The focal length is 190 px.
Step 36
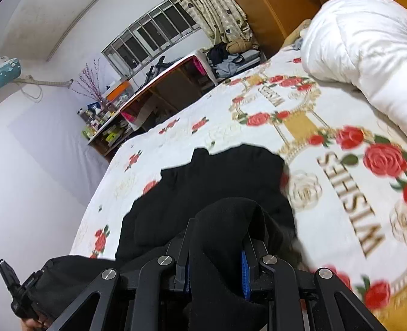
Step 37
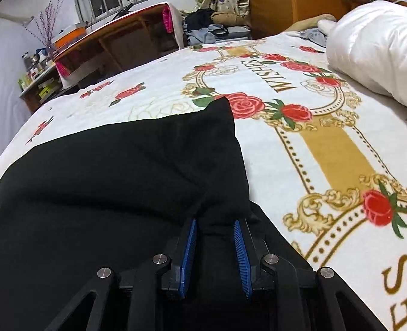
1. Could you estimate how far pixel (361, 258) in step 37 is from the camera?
It's roughly 10 cm from the lens.
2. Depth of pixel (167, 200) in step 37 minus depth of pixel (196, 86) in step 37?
-25 cm.
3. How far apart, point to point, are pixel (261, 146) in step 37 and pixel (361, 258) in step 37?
Around 17 cm, point to point.
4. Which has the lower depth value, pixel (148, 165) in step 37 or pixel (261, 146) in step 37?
Pixel (148, 165) in step 37 sits closer.
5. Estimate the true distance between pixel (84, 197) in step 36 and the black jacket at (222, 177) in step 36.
Close to 169 cm.
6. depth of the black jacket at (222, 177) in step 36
Around 48 cm.
